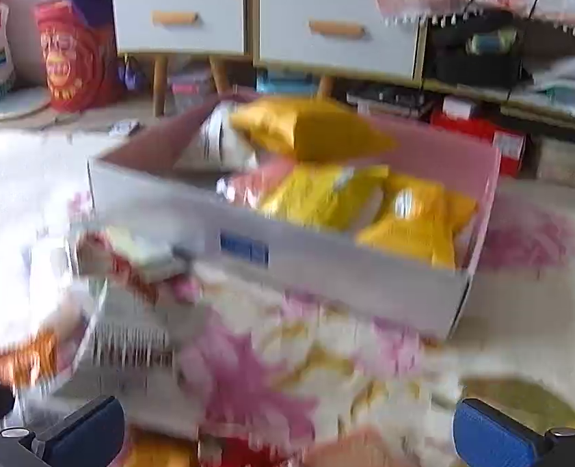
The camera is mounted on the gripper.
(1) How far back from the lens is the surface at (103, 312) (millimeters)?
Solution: It's 204 mm away.
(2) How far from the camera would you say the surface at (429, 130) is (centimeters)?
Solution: Roughly 40.1 cm from the viewpoint.
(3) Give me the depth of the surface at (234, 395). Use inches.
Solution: It's 9.1 in away.
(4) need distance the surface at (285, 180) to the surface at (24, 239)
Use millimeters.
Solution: Just about 201 mm.
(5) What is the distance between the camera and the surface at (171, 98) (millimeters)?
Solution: It's 1353 mm away.
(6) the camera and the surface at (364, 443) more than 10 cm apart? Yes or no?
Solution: Yes
